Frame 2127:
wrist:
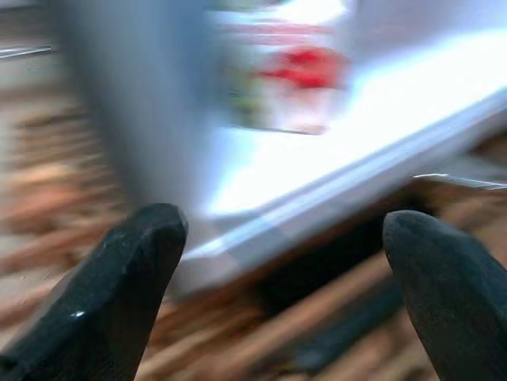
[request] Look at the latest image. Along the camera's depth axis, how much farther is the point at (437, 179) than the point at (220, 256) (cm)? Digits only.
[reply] 6.9
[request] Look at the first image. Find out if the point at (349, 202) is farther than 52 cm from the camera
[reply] No
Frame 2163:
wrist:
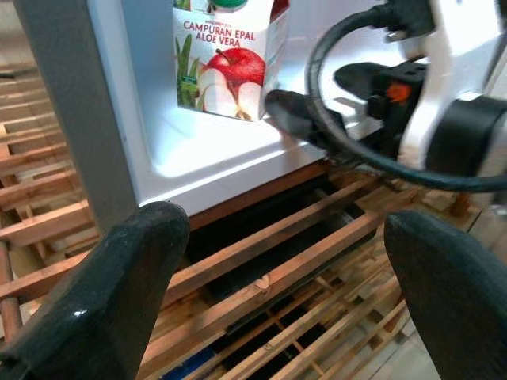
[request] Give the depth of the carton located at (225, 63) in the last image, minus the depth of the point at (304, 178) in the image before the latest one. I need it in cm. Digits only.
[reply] 3.2
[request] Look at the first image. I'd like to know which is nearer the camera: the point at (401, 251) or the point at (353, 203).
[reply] point at (401, 251)
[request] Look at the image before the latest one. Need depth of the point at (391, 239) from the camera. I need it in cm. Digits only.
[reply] 9.5
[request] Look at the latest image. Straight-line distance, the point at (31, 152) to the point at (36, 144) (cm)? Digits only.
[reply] 1.9
